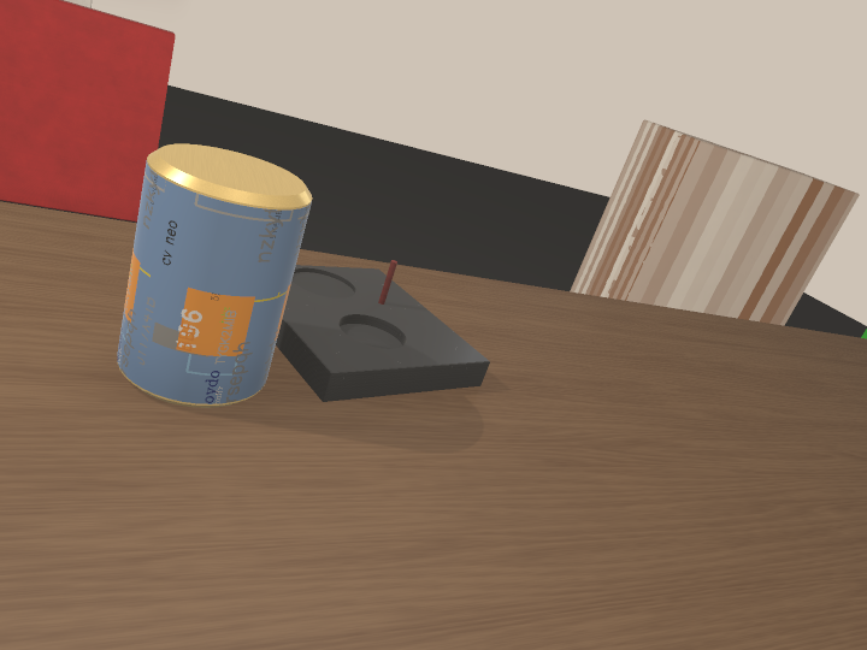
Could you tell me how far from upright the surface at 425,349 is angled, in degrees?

90°

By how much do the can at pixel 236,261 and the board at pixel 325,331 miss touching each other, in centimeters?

2 cm

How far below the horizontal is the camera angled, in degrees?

22°

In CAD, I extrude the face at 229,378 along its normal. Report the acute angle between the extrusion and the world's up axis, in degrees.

90°

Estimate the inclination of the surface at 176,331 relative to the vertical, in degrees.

0°

